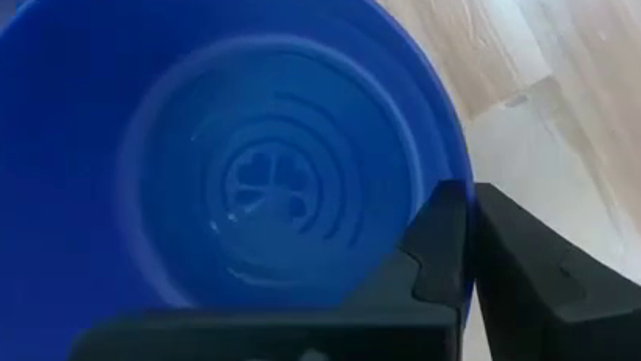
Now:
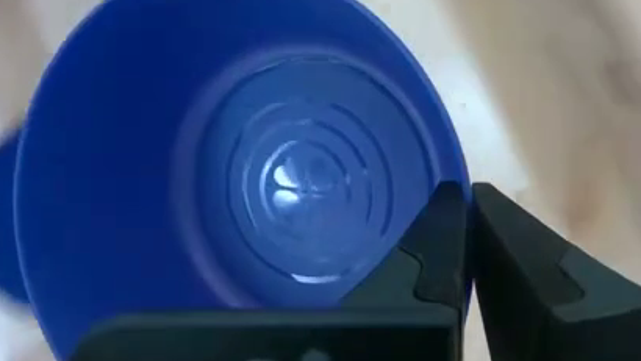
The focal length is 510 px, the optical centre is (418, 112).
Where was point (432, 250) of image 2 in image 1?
on the gripper
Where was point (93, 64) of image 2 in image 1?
moved
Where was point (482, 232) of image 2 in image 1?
on the gripper
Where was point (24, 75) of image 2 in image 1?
out of view
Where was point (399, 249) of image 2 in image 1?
on the gripper
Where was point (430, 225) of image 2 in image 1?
on the gripper
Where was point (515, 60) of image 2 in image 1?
out of view
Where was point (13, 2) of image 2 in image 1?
out of view
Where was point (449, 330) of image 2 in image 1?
on the gripper
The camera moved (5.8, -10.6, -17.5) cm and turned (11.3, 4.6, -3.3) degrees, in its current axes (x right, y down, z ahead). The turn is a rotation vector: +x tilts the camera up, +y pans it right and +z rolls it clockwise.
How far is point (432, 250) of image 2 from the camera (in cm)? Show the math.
Match in image 1: it moves with the camera, so can't triangulate
Estimated depth ~ 7.4 cm
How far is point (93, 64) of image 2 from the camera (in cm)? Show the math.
Match in image 1: it moved, so can't triangulate
Estimated depth ~ 12.2 cm
